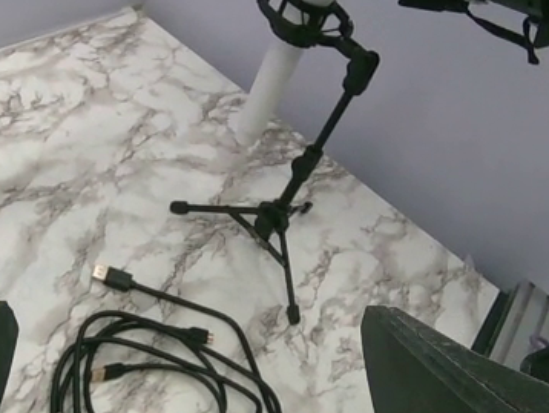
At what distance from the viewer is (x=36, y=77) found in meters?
0.775

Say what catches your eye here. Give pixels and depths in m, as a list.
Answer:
- white microphone (275, 71): 0.607 m
- tripod (282, 218): 0.684 m

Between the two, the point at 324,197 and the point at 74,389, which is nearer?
the point at 74,389

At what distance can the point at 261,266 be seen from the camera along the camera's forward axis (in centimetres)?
71.0

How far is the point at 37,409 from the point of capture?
48.6 cm

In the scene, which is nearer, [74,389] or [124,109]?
[74,389]

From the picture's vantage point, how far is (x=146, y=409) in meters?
0.528

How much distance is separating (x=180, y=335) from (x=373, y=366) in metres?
0.467

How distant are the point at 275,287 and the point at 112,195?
0.712ft

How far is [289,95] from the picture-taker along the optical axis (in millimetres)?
960

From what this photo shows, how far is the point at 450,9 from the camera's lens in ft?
1.607

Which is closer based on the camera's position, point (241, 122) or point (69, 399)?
point (69, 399)

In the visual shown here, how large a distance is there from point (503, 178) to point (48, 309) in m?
0.618

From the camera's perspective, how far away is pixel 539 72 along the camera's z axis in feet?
2.539

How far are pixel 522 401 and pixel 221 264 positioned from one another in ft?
1.988

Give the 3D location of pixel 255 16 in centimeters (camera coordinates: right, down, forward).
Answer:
(-3.1, -28.8, 93.3)

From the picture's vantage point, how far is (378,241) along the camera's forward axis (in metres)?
0.830

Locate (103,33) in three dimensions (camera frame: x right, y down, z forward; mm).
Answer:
(-259, -261, 904)
